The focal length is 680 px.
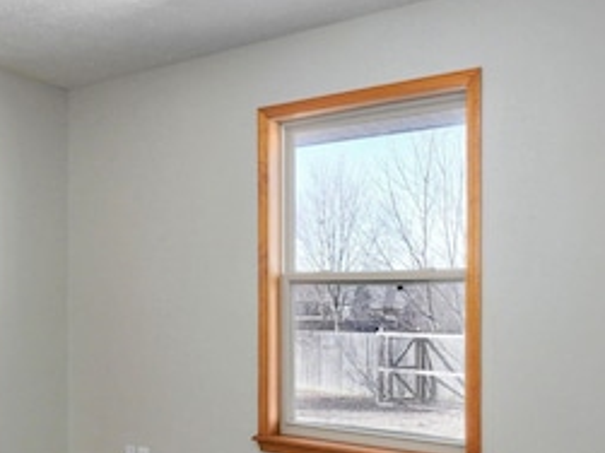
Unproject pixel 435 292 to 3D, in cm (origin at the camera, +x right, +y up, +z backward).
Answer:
(59, -31, -304)

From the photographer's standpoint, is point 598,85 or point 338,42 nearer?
point 598,85

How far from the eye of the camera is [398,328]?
3135 millimetres

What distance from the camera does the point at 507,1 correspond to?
291 centimetres

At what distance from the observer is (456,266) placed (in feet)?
9.78

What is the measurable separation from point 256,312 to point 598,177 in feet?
5.47

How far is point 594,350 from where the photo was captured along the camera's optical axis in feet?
8.34

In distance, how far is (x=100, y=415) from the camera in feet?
12.9

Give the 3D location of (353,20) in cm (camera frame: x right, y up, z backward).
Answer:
(23, 92, -331)

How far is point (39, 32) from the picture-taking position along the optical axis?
11.3 ft

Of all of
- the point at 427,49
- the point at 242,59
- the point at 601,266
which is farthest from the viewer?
the point at 242,59

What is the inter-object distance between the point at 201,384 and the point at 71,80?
1.99 meters

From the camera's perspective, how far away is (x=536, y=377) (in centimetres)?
264

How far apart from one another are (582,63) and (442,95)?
574 millimetres

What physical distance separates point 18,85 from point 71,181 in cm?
61

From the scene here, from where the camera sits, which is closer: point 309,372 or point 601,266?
point 601,266

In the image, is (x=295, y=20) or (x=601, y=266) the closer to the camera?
(x=601, y=266)

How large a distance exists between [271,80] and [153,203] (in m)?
0.96

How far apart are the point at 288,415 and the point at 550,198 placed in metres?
1.63

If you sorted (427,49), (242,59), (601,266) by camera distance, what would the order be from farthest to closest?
(242,59), (427,49), (601,266)

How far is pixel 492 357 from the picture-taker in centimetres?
274

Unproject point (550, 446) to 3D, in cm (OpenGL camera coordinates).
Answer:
(96, -86, -256)

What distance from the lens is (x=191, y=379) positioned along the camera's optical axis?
3.59 m
